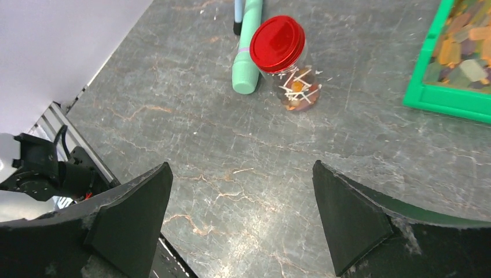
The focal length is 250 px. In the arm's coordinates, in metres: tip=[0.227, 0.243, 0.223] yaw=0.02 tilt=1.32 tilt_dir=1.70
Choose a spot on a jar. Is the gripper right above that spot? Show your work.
Jar: pixel (278, 49)
Where the gripper would land: (304, 211)
Error right in the image ≈ 0.010 m (measured in the arm's xy plane; from this camera angle, the point appears left of the landing spot)
Error up in the image ≈ 0.154 m
Image right, in the arm's axes = (cos(yaw), sin(yaw)) = (cos(0.02), sin(0.02)) = (1.000, 0.020)
Image up, in the arm's axes = (-sin(yaw), cos(yaw)) = (-0.020, 1.000)
Move = error right × image right + error up × image up = 0.010 × (1.000, 0.020) + 0.154 × (-0.020, 1.000) = (0.007, 0.154) m
Target = tip + move = (0.227, 0.243) + (0.007, 0.154) = (0.234, 0.397) m
Distance to move = √(0.007² + 0.154²) = 0.154 m
Lined up (within 0.02 m)? 0.154 ≥ 0.02, so no
